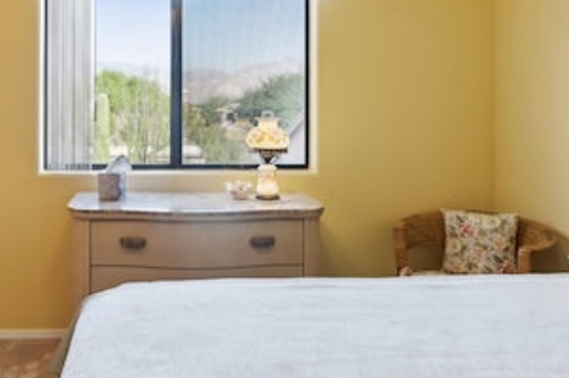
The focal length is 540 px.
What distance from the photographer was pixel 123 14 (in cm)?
305

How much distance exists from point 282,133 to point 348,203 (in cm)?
61

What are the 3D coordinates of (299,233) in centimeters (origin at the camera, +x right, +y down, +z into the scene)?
(5, 21, 277)

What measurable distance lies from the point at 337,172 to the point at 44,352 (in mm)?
1905

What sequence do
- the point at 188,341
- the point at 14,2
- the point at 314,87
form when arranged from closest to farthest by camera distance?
the point at 188,341
the point at 14,2
the point at 314,87

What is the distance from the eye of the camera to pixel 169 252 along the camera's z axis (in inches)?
102

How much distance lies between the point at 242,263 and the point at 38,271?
3.93 feet

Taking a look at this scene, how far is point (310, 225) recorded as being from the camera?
9.13 ft

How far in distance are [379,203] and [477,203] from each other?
572 mm

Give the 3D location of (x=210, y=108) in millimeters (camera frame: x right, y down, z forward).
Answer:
(-453, -487, 3223)

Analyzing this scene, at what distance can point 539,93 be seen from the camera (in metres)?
3.08

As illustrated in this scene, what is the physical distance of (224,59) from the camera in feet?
10.5

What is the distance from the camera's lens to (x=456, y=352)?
137 centimetres

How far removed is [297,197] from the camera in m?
3.07

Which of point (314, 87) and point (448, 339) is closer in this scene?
point (448, 339)

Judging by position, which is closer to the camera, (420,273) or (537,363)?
(537,363)

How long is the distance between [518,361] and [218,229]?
5.06 feet

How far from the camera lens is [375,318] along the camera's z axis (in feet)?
5.10

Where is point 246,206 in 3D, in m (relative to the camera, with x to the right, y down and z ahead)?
(-0.20, 0.08, 2.74)

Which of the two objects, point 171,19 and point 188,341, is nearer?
point 188,341

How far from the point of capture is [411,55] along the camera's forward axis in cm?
330

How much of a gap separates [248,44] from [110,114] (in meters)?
0.93

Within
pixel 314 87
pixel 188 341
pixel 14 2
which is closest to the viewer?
pixel 188 341
